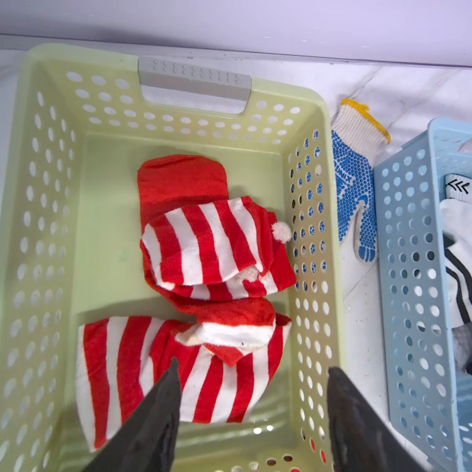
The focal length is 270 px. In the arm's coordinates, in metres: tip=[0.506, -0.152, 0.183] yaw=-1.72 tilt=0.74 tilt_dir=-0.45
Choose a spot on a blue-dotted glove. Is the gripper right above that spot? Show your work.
Blue-dotted glove: at (351, 188)
Going straight down, the gripper lands at: (223, 343)
Offset right in the picture ~ 0.152 m
Offset up in the picture ~ 0.142 m
Picture right, in the arm's axes = (cos(yaw), sin(yaw)) = (cos(-1.72), sin(-1.72)) = (-0.149, -0.989)
Picture up, in the arm's axes = (-sin(yaw), cos(yaw)) = (0.989, -0.149)
Move = offset right * picture right + offset up * picture up = 0.152 * (-0.149, -0.989) + 0.142 * (0.989, -0.149) = (0.118, -0.171) m
New position = tip + move = (0.506, -0.152) + (0.118, -0.171) = (0.624, -0.323) m
Distance to move = sqrt(0.118**2 + (-0.171)**2) = 0.208 m
Lined up (within 0.02 m)? 0.208 >= 0.02, so no
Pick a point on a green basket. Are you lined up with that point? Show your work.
Green basket: at (49, 227)
Going straight down, the gripper lands at: (223, 343)
Offset right in the picture ~ -0.120 m
Offset up in the picture ~ 0.072 m
Picture right, in the arm's axes = (cos(yaw), sin(yaw)) = (cos(-1.72), sin(-1.72)) = (-0.149, -0.989)
Picture up, in the arm's axes = (-sin(yaw), cos(yaw)) = (0.989, -0.149)
Move = offset right * picture right + offset up * picture up = -0.120 * (-0.149, -0.989) + 0.072 * (0.989, -0.149) = (0.089, 0.108) m
New position = tip + move = (0.506, -0.152) + (0.089, 0.108) = (0.595, -0.044) m
Distance to move = sqrt(0.089**2 + 0.108**2) = 0.140 m
Lined up (within 0.02 m)? 0.140 >= 0.02, so no
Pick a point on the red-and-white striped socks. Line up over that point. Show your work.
Red-and-white striped socks: at (209, 242)
Going straight down, the gripper lands at: (223, 343)
Offset right in the picture ~ -0.010 m
Offset up in the picture ~ 0.068 m
Picture right, in the arm's axes = (cos(yaw), sin(yaw)) = (cos(-1.72), sin(-1.72)) = (-0.149, -0.989)
Picture up, in the arm's axes = (-sin(yaw), cos(yaw)) = (0.989, -0.149)
Move = offset right * picture right + offset up * picture up = -0.010 * (-0.149, -0.989) + 0.068 * (0.989, -0.149) = (0.069, 0.000) m
New position = tip + move = (0.506, -0.152) + (0.069, 0.000) = (0.575, -0.152) m
Distance to move = sqrt(0.069**2 + 0.000**2) = 0.069 m
Lined up to begin with (within 0.02 m)? 0.069 >= 0.02, so no
